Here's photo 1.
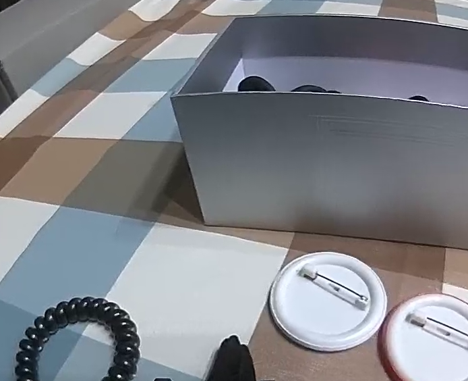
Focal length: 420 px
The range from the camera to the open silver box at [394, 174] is one hundred forty millimetres.
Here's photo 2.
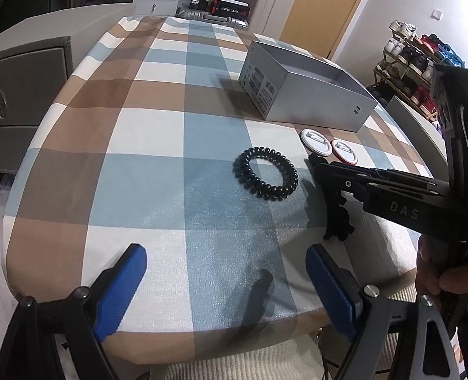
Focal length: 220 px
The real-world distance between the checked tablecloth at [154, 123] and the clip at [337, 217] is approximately one hundred eighty millimetres.
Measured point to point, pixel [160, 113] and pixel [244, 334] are one hundred ninety-three millimetres apart.
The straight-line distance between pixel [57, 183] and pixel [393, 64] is two thousand one hundred ten millimetres.
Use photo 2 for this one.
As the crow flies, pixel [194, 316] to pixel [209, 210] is seventy-one millimetres.
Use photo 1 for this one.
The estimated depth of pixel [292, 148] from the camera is one hundred forty-five millimetres.
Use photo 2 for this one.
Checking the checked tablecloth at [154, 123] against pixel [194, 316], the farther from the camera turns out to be the checked tablecloth at [154, 123].
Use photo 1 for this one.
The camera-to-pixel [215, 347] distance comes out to one hundred thirty-six millimetres.
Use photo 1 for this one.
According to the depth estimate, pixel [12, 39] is four hundred nine millimetres from the camera.
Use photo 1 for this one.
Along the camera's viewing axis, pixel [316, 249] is one hundred sixty-three millimetres out.
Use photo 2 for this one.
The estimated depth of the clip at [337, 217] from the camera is one hundred seventy-four millimetres.
